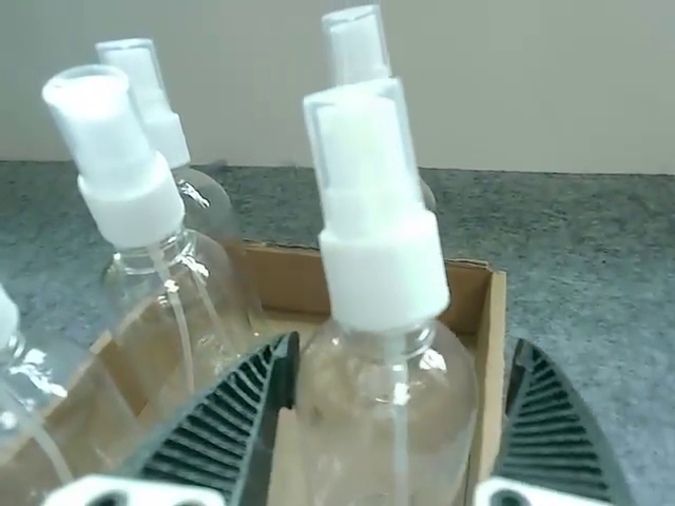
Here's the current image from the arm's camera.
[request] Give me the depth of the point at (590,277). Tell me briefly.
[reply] Its depth is about 25.1 centimetres.
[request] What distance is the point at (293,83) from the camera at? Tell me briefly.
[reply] It's 35.6 centimetres away.
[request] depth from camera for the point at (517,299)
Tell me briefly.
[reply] Looks like 24.3 centimetres.
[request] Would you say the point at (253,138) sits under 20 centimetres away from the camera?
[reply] no
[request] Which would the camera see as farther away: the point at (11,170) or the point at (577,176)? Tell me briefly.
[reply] That would be the point at (11,170).
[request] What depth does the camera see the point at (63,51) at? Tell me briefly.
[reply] About 38.6 centimetres from the camera.
